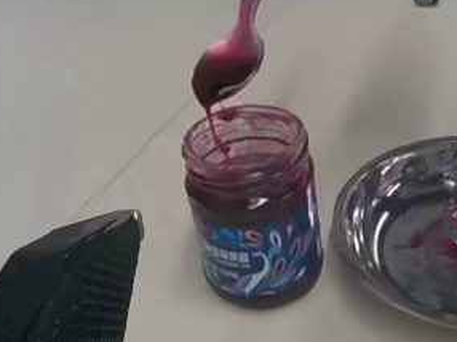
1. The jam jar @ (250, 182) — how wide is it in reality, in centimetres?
I'd put it at 5.2 cm.
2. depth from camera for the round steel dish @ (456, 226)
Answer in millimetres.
Roughly 316 mm.
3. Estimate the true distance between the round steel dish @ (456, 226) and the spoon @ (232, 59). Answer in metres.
Estimated: 0.137 m.
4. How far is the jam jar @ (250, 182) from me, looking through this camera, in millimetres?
249 mm, roughly.
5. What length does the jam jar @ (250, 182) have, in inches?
Maybe 3.6 in.
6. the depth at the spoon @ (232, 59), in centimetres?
Somewhere near 27.2 cm.
